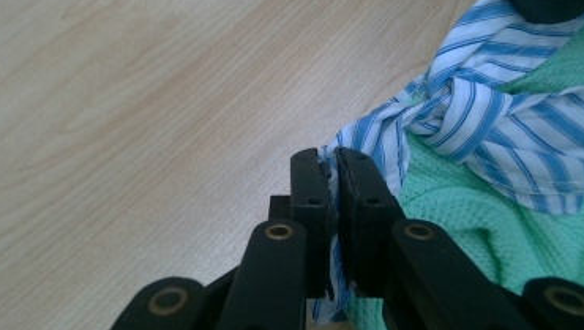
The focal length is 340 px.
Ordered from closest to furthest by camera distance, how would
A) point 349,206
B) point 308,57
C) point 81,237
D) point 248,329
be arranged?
point 248,329 → point 349,206 → point 81,237 → point 308,57

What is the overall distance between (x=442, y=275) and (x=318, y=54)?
0.12 meters

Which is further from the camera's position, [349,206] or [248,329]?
[349,206]

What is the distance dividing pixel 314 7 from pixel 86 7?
112 mm

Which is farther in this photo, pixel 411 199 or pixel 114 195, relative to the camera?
pixel 114 195

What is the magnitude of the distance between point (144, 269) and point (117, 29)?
112mm

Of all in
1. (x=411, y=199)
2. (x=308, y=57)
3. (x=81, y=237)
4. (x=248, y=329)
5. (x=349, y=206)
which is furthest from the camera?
(x=308, y=57)

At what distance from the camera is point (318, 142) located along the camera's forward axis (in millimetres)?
146

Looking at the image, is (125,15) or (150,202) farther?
(125,15)

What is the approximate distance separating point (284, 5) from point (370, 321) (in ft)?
0.47

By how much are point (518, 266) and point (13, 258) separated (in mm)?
177

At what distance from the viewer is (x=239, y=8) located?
0.543 ft

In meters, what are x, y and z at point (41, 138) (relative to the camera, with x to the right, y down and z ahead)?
(-0.107, -0.011, 0.144)

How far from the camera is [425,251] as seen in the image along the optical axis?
62 millimetres

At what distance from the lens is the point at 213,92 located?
0.15 m

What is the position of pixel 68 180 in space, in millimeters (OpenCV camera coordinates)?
(-92, 7, 139)

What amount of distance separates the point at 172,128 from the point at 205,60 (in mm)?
36

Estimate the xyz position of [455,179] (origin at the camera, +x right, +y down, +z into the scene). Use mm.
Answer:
(55, 5, 115)

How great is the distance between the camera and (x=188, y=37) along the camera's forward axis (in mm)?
160

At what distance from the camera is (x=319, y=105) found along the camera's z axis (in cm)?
15.1

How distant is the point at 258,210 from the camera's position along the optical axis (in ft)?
0.45

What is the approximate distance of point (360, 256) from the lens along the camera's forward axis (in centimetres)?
7.5

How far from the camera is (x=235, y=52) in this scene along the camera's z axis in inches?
6.23
